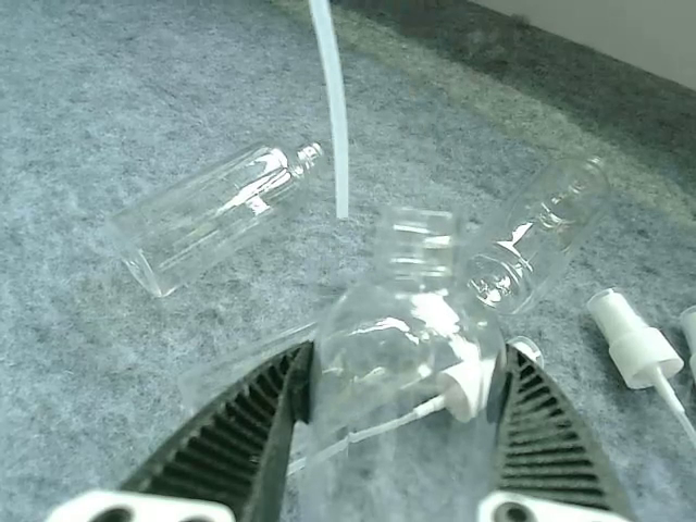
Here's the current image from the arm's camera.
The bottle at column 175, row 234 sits 24.9 centimeters from the camera.
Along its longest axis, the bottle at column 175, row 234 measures 12.3 centimeters.
